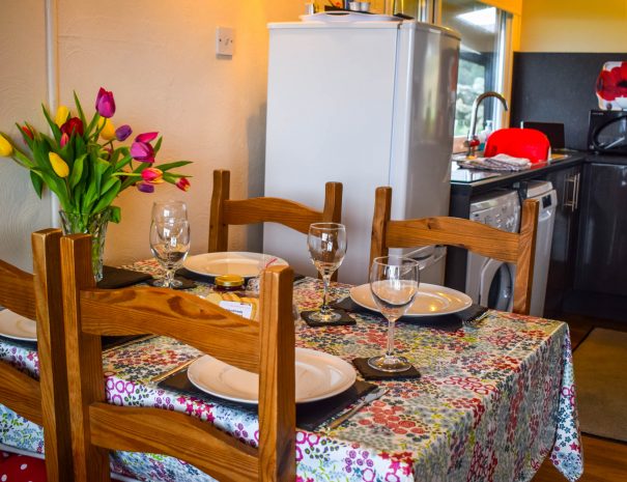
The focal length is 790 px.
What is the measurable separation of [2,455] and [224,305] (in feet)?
1.59

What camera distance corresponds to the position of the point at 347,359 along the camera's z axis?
4.55 feet

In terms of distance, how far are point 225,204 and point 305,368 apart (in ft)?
3.43

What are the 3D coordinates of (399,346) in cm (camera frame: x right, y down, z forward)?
(16, 20, 146)

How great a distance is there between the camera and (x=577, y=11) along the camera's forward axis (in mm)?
4824

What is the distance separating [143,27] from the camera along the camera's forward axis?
2150 millimetres

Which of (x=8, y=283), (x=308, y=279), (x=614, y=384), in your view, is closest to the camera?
(x=8, y=283)

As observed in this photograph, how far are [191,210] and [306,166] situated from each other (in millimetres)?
399

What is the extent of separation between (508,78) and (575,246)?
1232mm

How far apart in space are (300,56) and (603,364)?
206 cm

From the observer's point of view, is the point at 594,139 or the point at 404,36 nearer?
the point at 404,36

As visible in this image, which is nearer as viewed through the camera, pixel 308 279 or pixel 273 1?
pixel 308 279

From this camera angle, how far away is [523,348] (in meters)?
1.45

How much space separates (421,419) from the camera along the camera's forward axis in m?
1.13

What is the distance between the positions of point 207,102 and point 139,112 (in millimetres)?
315

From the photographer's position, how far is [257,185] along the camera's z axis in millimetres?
2756

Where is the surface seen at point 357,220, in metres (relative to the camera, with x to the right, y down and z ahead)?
(0.14, -0.07, 2.51)

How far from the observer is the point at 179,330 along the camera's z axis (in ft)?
3.14

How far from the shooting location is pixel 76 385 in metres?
1.11

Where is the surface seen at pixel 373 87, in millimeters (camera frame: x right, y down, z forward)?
(185, -471, 2412)

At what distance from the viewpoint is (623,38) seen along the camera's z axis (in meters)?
4.72

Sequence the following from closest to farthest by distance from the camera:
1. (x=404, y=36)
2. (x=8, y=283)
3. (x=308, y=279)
(x=8, y=283) < (x=308, y=279) < (x=404, y=36)

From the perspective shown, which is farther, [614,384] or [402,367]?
[614,384]
